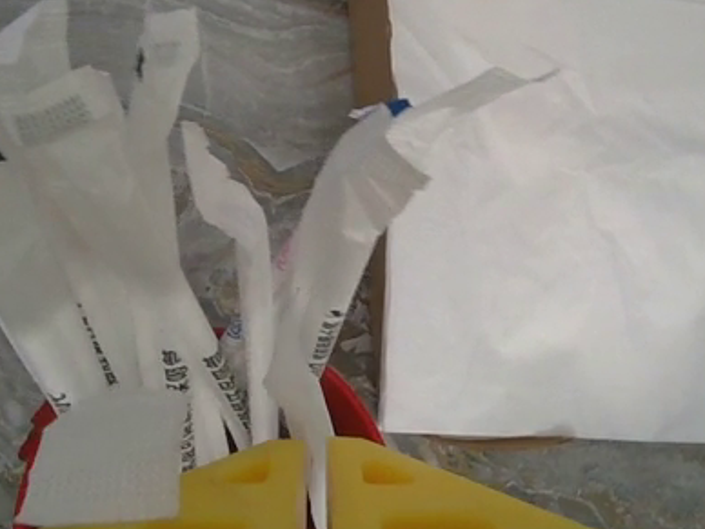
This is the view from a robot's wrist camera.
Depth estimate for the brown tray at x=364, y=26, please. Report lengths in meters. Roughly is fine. Estimated at 0.30 m.
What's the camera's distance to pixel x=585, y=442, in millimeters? Somewhere near 344 mm.
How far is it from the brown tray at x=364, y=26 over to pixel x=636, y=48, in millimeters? About 126 mm apart.
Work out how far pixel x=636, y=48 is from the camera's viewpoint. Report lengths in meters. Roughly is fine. It's 0.33 m away.
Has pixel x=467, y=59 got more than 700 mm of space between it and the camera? no
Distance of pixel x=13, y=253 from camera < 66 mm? no
